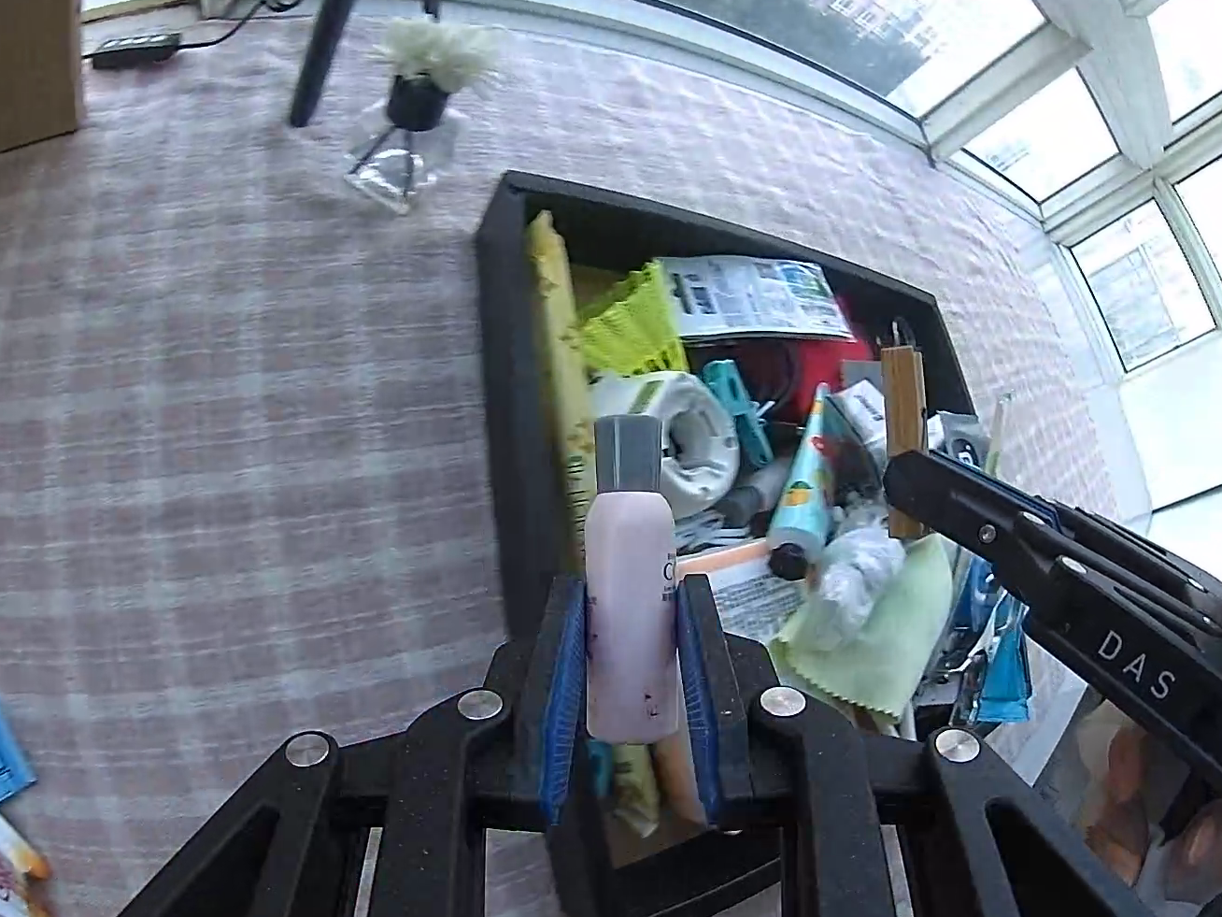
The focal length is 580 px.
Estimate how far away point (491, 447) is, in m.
0.235
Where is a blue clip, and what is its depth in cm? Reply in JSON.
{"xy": [722, 379], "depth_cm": 26.4}
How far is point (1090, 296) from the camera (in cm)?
107.4
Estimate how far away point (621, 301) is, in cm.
24.9
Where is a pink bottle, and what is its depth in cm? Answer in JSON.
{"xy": [629, 527], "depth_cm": 11.8}
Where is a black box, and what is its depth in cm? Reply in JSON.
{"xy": [629, 907], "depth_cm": 16.3}
